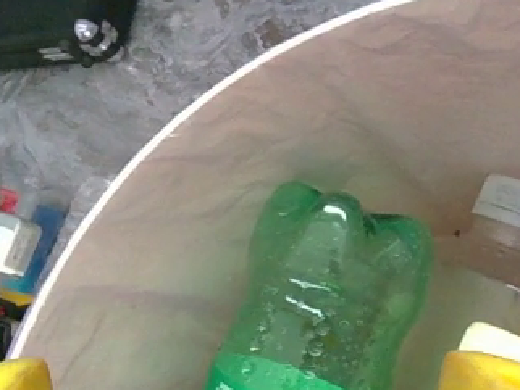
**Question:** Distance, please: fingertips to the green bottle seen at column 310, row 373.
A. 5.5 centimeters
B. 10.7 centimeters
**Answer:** B. 10.7 centimeters

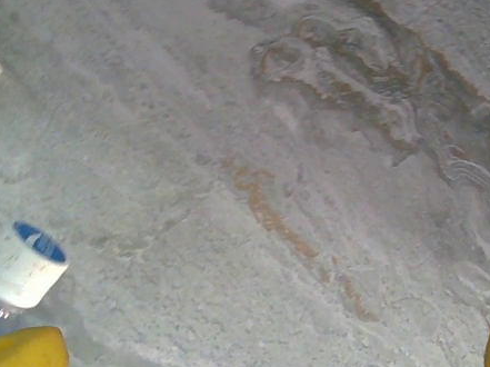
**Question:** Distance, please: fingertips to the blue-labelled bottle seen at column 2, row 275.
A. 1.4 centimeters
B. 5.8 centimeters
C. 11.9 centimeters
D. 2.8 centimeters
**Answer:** C. 11.9 centimeters

